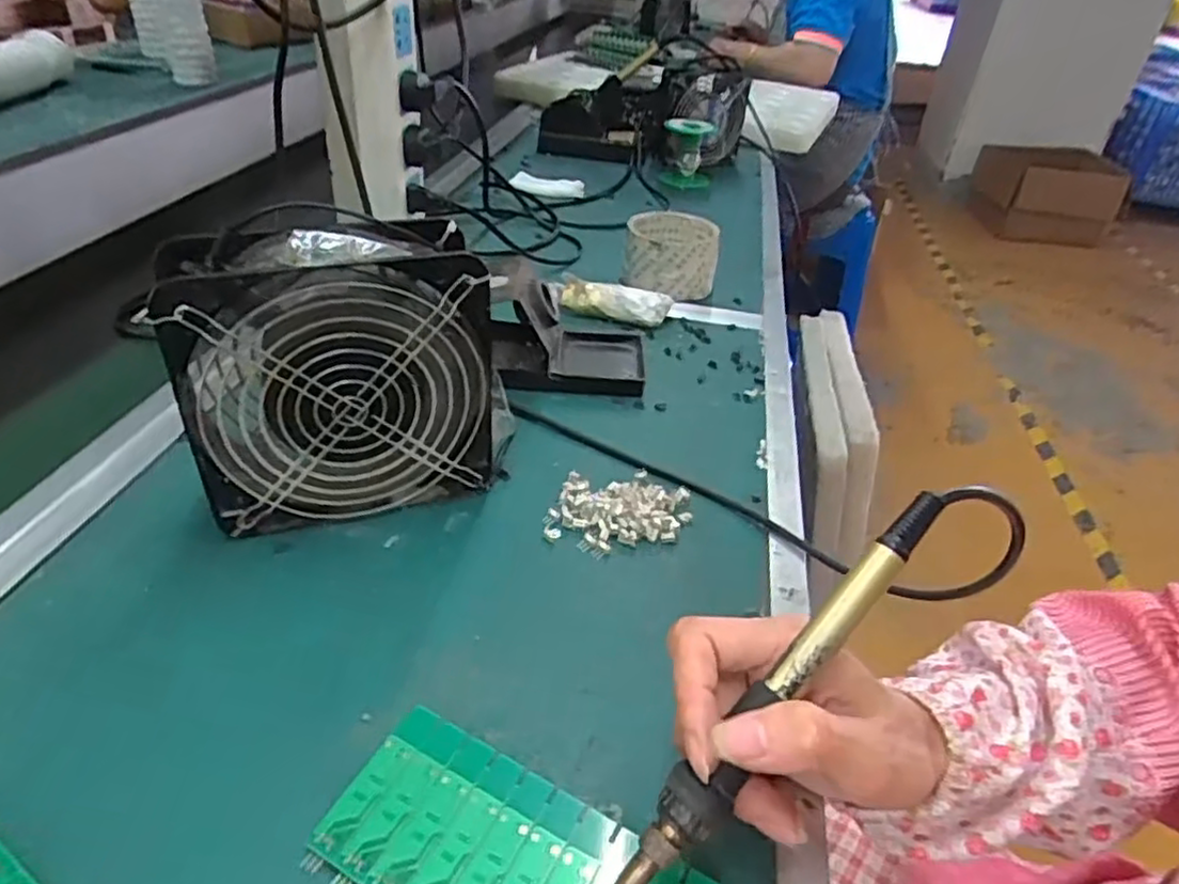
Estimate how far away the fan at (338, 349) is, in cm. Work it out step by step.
Opposite edges: (133, 316), (489, 316)
True span ≈ 18.7 cm
Span in the image = 489 - 133 = 356 px
Focal length ≈ 730 px
Depth = focal length * true span / span in the image = 730 * 18.7 / 356 = 38.3 cm
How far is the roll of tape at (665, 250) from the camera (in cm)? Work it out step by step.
Opposite edges: (624, 257), (719, 257)
True span ≈ 8.7 cm
Span in the image = 719 - 624 = 95 px
Depth = focal length * true span / span in the image = 730 * 8.7 / 95 = 66.9 cm
